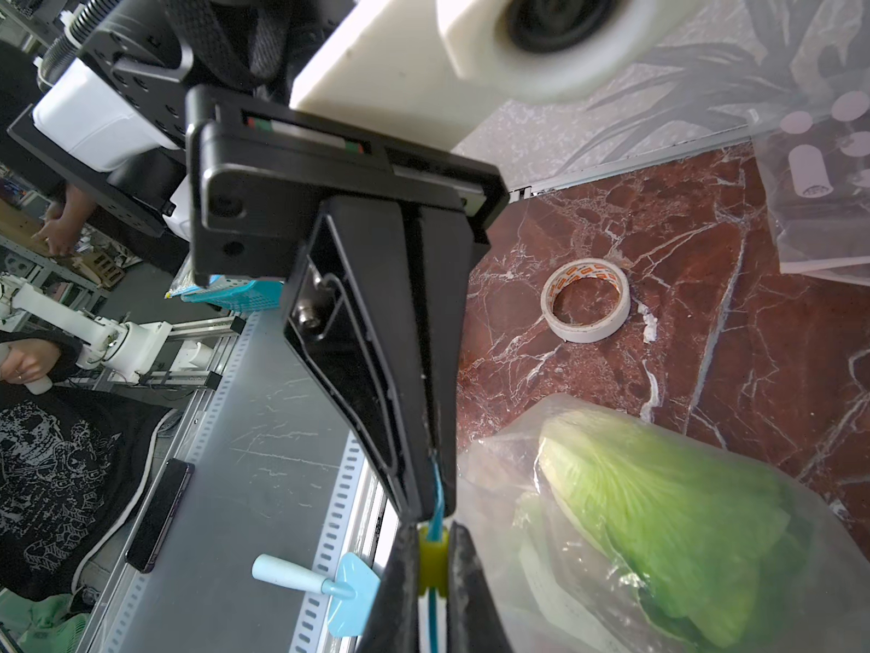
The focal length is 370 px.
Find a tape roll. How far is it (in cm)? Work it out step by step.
Location: (589, 267)
Edge pixels: (585, 258), (585, 342)
Apparent size = 342 - 258 = 84 px
Actual size: about 9.7 cm
Depth = focal length * actual size / apparent size = 370 * 9.7 / 84 = 42.7 cm
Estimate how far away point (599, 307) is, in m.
0.425
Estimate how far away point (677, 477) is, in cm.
23.1
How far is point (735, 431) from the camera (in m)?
0.316
